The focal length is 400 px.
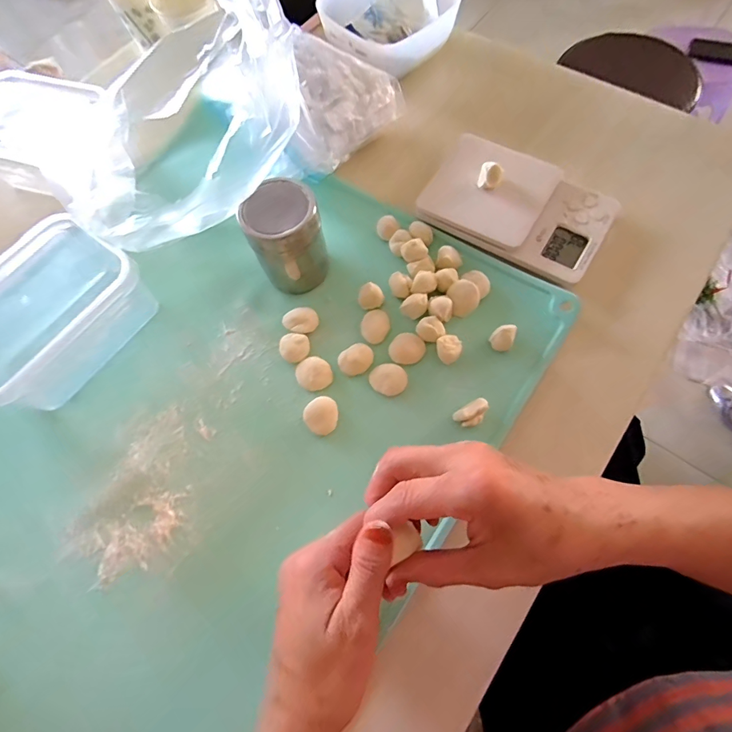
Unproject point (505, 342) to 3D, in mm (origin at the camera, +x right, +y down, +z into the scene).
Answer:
(127, -22, 368)

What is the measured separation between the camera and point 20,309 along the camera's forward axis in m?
0.404

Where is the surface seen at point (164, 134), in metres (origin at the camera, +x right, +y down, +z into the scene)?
(-0.241, -0.278, 0.485)

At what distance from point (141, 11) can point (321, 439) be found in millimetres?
610

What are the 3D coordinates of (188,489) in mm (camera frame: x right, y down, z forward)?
(-155, 107, 352)

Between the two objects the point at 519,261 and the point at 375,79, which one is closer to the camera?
the point at 519,261

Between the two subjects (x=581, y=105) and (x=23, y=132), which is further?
(x=581, y=105)

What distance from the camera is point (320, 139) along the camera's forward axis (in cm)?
41.8

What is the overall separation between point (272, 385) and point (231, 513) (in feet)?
0.383

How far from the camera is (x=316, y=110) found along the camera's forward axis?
414 mm

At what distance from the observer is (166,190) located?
0.531m

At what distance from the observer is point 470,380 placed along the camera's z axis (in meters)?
0.368

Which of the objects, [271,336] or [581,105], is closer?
[271,336]

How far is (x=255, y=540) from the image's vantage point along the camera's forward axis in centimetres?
33.3

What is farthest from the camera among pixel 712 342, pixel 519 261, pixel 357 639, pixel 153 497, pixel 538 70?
pixel 712 342

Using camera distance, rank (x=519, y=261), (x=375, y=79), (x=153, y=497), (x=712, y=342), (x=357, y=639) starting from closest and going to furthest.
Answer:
(x=357, y=639), (x=153, y=497), (x=519, y=261), (x=375, y=79), (x=712, y=342)

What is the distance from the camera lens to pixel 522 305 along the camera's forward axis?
39.4 centimetres

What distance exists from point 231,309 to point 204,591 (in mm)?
255

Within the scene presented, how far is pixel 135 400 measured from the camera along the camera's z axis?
1.263ft

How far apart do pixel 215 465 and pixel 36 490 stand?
6.45 inches

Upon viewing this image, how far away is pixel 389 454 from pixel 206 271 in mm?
304

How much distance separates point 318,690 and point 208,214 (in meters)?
0.353

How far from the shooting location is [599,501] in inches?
9.55
